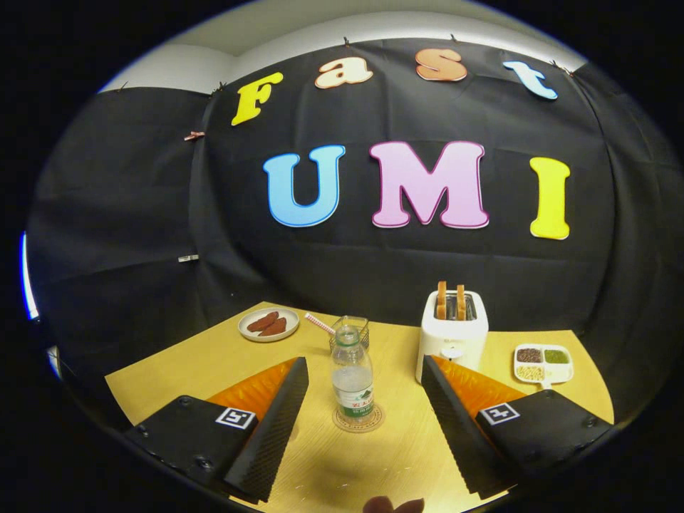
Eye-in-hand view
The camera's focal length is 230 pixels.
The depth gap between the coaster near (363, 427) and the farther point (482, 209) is 30 centimeters.
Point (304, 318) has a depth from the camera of 72 centimeters.
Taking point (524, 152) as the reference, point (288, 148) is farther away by 31 centimeters.
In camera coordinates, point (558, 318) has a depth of 49 centimeters.
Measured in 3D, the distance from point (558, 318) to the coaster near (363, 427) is 73 centimeters.
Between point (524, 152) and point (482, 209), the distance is 27 centimeters.
